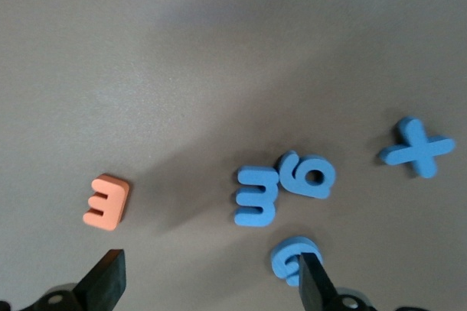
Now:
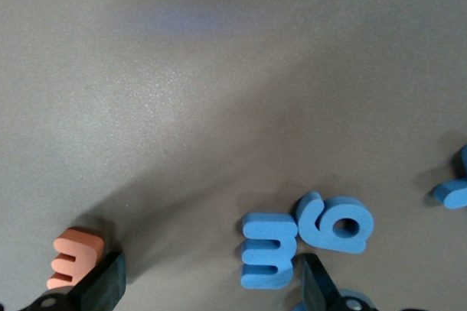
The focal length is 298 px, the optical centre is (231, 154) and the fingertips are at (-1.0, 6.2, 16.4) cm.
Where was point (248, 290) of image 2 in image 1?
[240, 228]
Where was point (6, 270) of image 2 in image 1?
[50, 207]
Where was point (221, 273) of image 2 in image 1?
[220, 214]
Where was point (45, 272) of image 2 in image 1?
[81, 209]
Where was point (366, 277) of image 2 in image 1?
[330, 220]
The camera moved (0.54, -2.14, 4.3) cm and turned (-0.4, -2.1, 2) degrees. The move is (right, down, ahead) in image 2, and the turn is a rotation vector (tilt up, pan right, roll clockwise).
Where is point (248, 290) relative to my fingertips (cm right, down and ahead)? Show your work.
Match in image 1: (240, 228)
Lens distortion: small
With the camera's turn undone = (240, 228) rotated by (0.4, 2.1, -2) degrees = (253, 225)
Disparity in y = 225 − 290 = -65 px
Pixels from centre = 225 − 154 = 71 px
Depth = (focal length × move down − pixels from centre × move ahead) / disparity = (298 × (-2.14) − 71 × 4.3) / (-65) = (-637.72 − 305.3) / (-65) = -943.02 / (-65) = 14.5 cm
Right of the camera = (x − centre x) × depth / focal length = (248 − 231) × 14.5 / 298 = 0.8 cm
Down from the camera = (y − centre y) × depth / focal length = (290 − 154) × 14.5 / 298 = 6.6 cm
Offset = (right, down, depth) − fingertips = (0.8, 6.6, 14.5) − (-1.0, 6.2, 16.4) = (1.8, 0.4, -1.9) cm
Between the fingers? yes
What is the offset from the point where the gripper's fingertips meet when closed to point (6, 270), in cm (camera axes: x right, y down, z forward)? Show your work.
Match in image 1: (50, 207)
Lens distortion: small
With the camera's turn undone = (50, 207) rotated by (0.4, 2.1, -2) degrees = (67, 210)
Disparity in x = 67 − 6 = 61 px
Pixels from centre = 67 − 231 = -164 px
Depth = (focal length × move right − pixels from centre × move ahead) / disparity = (298 × 0.54 − (-164) × 4.3) / 61 = (160.92 − (-705.2)) / 61 = 866.12 / 61 = 14.2 cm
Right of the camera = (x − centre x) × depth / focal length = (6 − 231) × 14.2 / 298 = -10.7 cm
Down from the camera = (y − centre y) × depth / focal length = (270 − 154) × 14.2 / 298 = 5.5 cm
Offset = (right, down, depth) − fingertips = (-10.7, 5.5, 14.2) − (-1.0, 6.2, 16.4) = (-9.7, -0.7, -2.2) cm
Between the fingers? no
